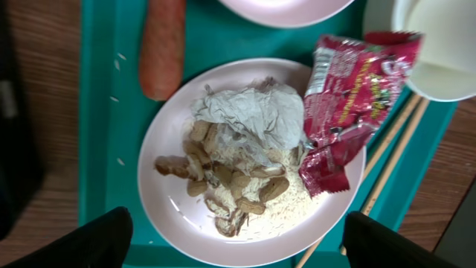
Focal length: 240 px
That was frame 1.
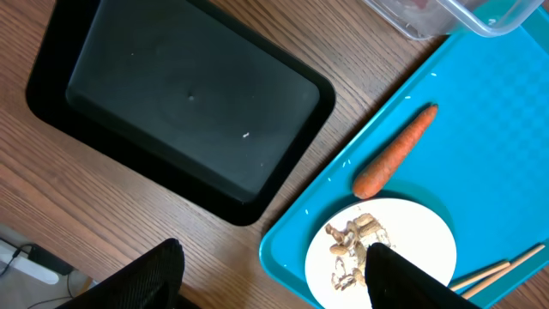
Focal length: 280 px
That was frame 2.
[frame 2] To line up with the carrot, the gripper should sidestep right.
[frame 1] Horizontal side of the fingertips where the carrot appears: left
